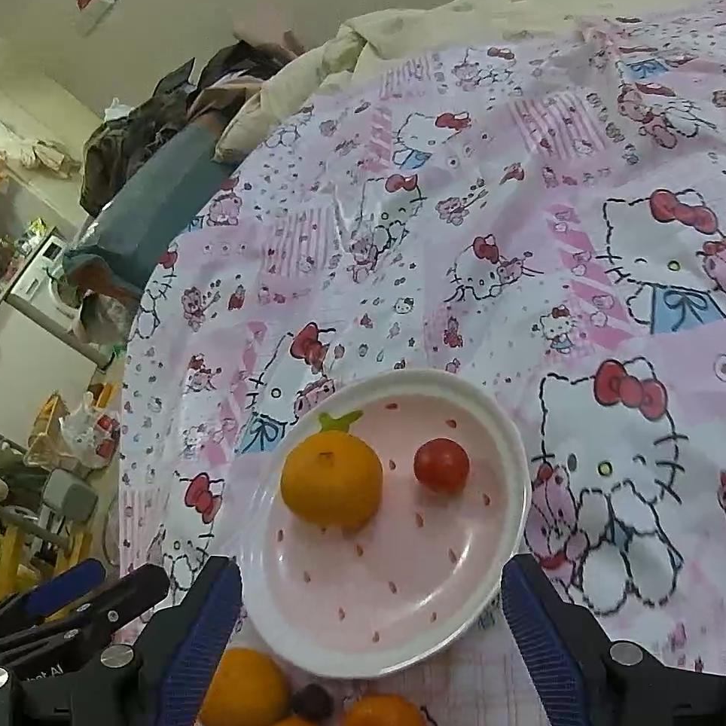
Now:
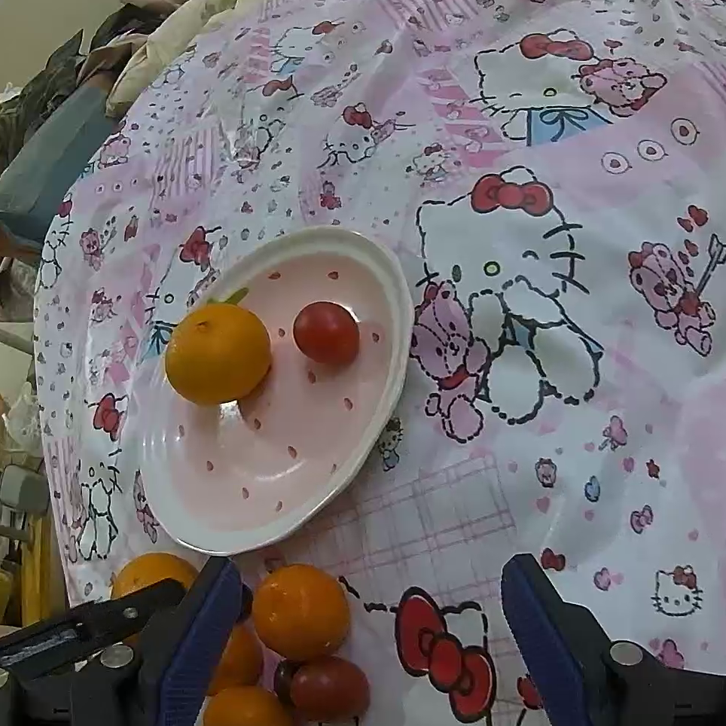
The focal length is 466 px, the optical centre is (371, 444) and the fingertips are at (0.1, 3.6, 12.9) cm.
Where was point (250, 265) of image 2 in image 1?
[367, 390]
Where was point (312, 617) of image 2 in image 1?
out of view
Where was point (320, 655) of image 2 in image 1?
out of view
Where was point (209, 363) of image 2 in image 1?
[328, 497]
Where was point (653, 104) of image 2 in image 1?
out of view
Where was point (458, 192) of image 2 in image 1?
[581, 371]
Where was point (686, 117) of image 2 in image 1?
out of view
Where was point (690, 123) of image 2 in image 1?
out of view
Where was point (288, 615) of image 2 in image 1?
out of view
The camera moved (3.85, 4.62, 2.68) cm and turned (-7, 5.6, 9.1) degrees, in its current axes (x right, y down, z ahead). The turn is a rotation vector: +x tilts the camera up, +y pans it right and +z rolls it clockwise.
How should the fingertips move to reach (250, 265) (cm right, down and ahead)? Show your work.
Same point in image 1: (367, 390)
Lens distortion: too large to triangulate
Depth by eye ≈ 28.8 cm
Right of the camera ≈ -8.1 cm
Down from the camera ≈ -12.0 cm
Offset = (right, down, depth) - fingertips = (-8.1, -12.0, 28.8) - (0.1, 3.6, 12.9) = (-8.2, -15.6, 15.9) cm
Between the fingers? no
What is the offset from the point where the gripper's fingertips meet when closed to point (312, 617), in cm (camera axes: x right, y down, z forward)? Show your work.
Same point in image 1: out of view, so can't triangulate
Depth by eye ≈ 17.9 cm
Right of the camera ≈ -2.4 cm
Down from the camera ≈ 7.0 cm
Offset = (right, down, depth) - fingertips = (-2.4, 7.0, 17.9) - (0.1, 3.6, 12.9) = (-2.5, 3.4, 5.0) cm
Between the fingers? no
